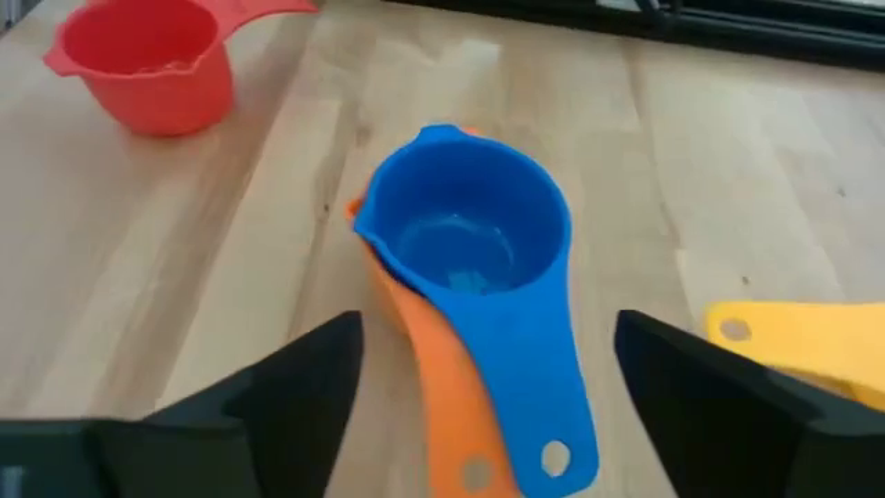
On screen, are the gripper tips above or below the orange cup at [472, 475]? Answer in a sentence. In the shot, the gripper tips are above the orange cup at [472, 475].
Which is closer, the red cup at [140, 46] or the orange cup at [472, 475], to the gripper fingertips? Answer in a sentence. The closer one is the orange cup.
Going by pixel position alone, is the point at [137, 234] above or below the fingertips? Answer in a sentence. The point at [137, 234] appears above the fingertips in the image.
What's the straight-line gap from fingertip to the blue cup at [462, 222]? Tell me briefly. Something like 11.3 cm.
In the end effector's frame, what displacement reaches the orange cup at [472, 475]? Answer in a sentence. You'd move 0.2 cm to the left, 5.6 cm down and 0.8 cm forward.
